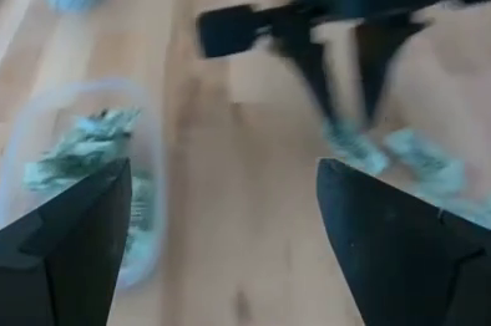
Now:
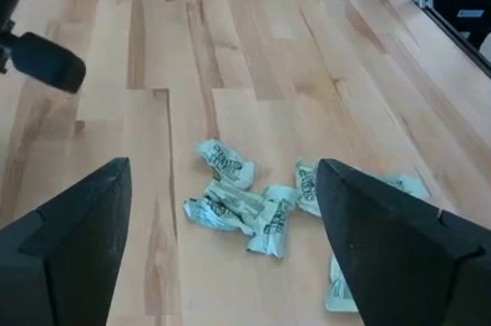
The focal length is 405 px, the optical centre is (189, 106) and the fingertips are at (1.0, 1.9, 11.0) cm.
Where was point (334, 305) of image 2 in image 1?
out of view
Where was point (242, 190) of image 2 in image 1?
[452, 197]
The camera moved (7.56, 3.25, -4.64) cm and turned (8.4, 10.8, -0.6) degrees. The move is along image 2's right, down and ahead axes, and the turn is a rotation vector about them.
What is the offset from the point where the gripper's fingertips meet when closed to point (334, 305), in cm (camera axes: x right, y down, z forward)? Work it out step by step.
Match in image 1: out of view, so can't triangulate
Estimated depth ~ 25.3 cm
Right of the camera ~ 9.2 cm
Down from the camera ~ 12.6 cm
From the fingertips = (right, down, depth) - fingertips = (9.2, 12.6, 25.3) - (1.0, 1.9, 11.0) = (8.2, 10.7, 14.3) cm
Between the fingers? no
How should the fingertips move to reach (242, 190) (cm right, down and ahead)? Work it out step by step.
Match in image 1: (452, 197)
Lens distortion: small
Without the rotation = (452, 197) rotated by (-8.4, -10.8, 0.6) degrees = (361, 252)
Shift in x = 361 - 242 = 119 px
Pixels from centre = 361 - 189 = 172 px
Depth = (focal length * move right - pixels from centre * move ahead) / shift = (405 * 7.56 - 172 * (-4.64)) / 119 = (3061.8 - (-798.08)) / 119 = 3859.88 / 119 = 32.4 cm
Right of the camera = (x - centre x) * depth / focal length = (242 - 189) * 32.4 / 405 = 4.2 cm
Down from the camera = (y - centre y) * depth / focal length = (190 - 106) * 32.4 / 405 = 6.7 cm
From the fingertips = (right, down, depth) - fingertips = (4.2, 6.7, 32.4) - (1.0, 1.9, 11.0) = (3.2, 4.8, 21.4) cm
Between the fingers? no
